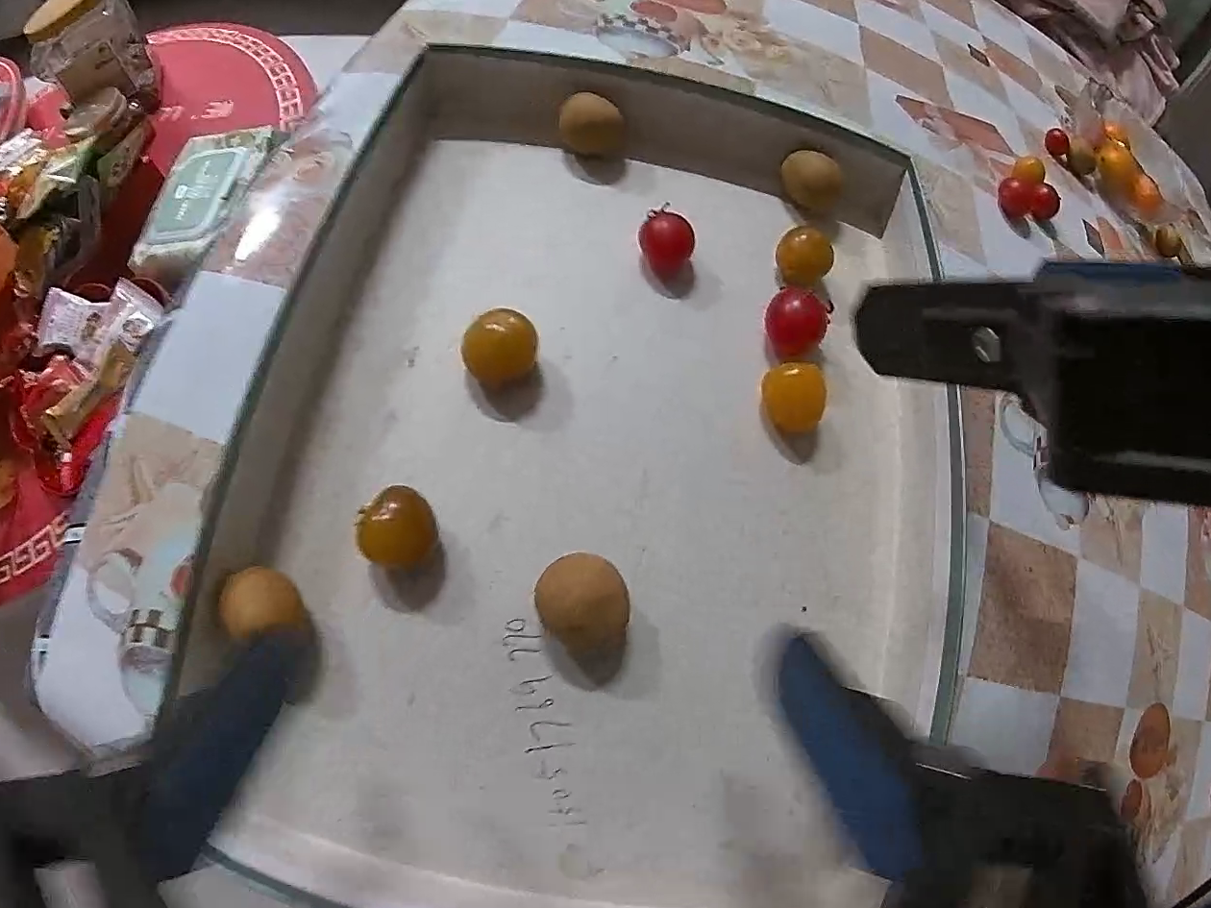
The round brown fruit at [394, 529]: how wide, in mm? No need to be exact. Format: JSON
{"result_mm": 22}
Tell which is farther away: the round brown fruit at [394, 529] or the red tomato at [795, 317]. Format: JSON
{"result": "red tomato"}
